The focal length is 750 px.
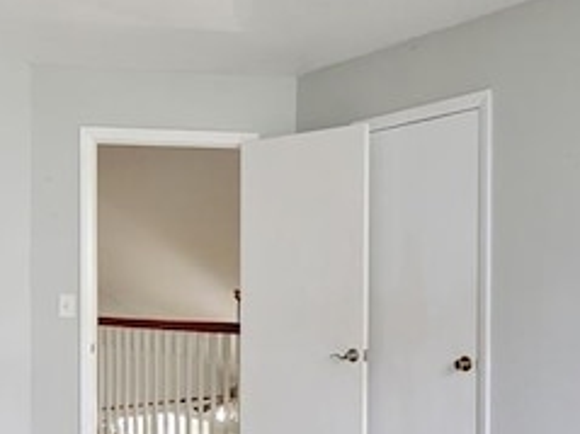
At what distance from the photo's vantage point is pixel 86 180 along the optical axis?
12.9 ft

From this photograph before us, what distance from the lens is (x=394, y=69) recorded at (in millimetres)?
3599

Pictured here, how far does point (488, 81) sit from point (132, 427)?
371 cm

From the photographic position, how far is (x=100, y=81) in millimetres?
4007

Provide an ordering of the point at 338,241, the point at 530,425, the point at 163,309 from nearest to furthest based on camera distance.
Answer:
the point at 530,425 < the point at 338,241 < the point at 163,309

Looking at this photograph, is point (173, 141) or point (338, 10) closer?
point (338, 10)

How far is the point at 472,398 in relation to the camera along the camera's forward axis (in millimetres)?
3090

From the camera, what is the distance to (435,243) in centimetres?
330

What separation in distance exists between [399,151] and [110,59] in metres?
1.50

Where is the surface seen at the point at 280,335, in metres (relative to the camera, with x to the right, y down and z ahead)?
(-0.05, 0.61, 3.77)

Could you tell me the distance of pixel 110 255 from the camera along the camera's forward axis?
7432mm

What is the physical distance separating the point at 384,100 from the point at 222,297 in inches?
186

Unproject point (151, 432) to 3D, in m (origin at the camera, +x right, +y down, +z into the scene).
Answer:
(-0.98, 1.55, 5.28)

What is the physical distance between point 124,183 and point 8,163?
10.6 feet

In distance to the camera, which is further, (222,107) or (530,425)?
(222,107)

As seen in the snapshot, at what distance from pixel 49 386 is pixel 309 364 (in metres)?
1.34

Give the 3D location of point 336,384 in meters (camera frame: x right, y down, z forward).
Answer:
(0.22, 0.81, 3.52)

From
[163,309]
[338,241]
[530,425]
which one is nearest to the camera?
[530,425]

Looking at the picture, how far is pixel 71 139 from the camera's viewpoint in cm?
396

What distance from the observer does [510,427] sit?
115 inches

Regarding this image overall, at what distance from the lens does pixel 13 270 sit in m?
3.81

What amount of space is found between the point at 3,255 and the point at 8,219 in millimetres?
183

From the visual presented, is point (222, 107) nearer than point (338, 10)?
No
